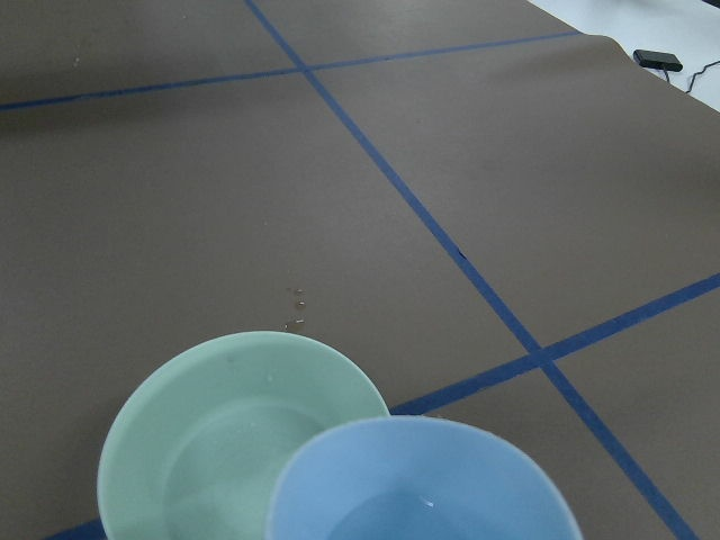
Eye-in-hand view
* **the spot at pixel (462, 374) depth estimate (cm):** 30
